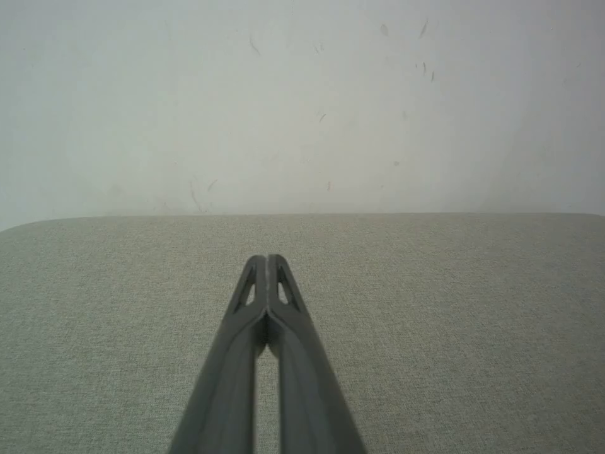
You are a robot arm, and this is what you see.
**Quick one: depth of the spot at (x=190, y=116) in inches?**
20.3 in.

**Tell me the distance from the viewpoint to the spot at (x=539, y=233). [inches]**
18.6 in.

**Find the distance between the spot at (x=70, y=220) and the camera. [inches]**
18.1 in.

**Estimate how far from the lens the spot at (x=537, y=62) is. [inches]**
21.3 in.

**How far apart are the spot at (x=467, y=208) and the spot at (x=205, y=224) in real space, point to point in inches?**
21.9 in.

**Does the spot at (x=4, y=322) fall at a range of less than 18 in from the camera?**
Yep.

**When you look at this picture and think about how far things are from the camera, which would you say is nearer, the spot at (x=205, y=224) or the spot at (x=467, y=208)?**
The spot at (x=205, y=224).

**How far from the spot at (x=70, y=220) is the spot at (x=190, y=116) in inches?**
10.1 in.

